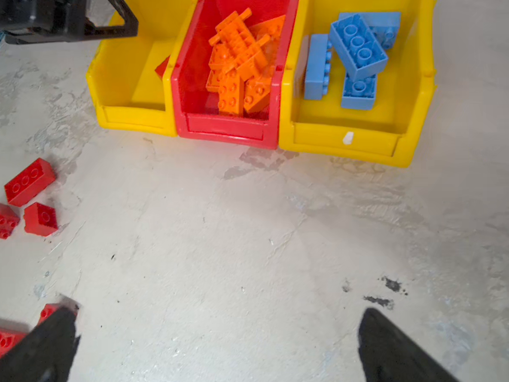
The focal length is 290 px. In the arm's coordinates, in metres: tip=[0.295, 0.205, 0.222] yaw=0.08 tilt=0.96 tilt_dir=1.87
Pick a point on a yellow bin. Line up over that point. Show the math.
Yellow bin: pixel (377, 135)
Going straight down, the gripper lands at: (278, 324)
Gap right in the picture ≈ 0.110 m
Gap up in the picture ≈ 0.144 m
Picture right, in the arm's axes = (cos(yaw), sin(yaw)) = (cos(0.08), sin(0.08)) = (0.997, 0.080)
Picture up, in the arm's axes = (-sin(yaw), cos(yaw)) = (-0.080, 0.997)
Move = gap right · picture right + gap up · picture up = 0.110 · (0.997, 0.080) + 0.144 · (-0.080, 0.997) = (0.098, 0.152) m
Target = tip + move = (0.295, 0.205) + (0.098, 0.152) = (0.393, 0.357) m
Distance to move = √(0.098² + 0.152²) = 0.181 m
Already lined up (within 0.02 m)? 0.181 ≥ 0.02, so no
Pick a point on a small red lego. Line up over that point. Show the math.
Small red lego: pixel (37, 176)
Going straight down, the gripper lands at: (278, 324)
Gap right in the picture ≈ -0.308 m
Gap up in the picture ≈ 0.171 m
Picture right, in the arm's axes = (cos(yaw), sin(yaw)) = (cos(0.08), sin(0.08)) = (0.997, 0.080)
Picture up, in the arm's axes = (-sin(yaw), cos(yaw)) = (-0.080, 0.997)
Move = gap right · picture right + gap up · picture up = -0.308 · (0.997, 0.080) + 0.171 · (-0.080, 0.997) = (-0.321, 0.146) m
Target = tip + move = (0.295, 0.205) + (-0.321, 0.146) = (-0.026, 0.351) m
Distance to move = √((-0.321)² + 0.146²) = 0.353 m
Already lined up (within 0.02 m)? 0.353 ≥ 0.02, so no
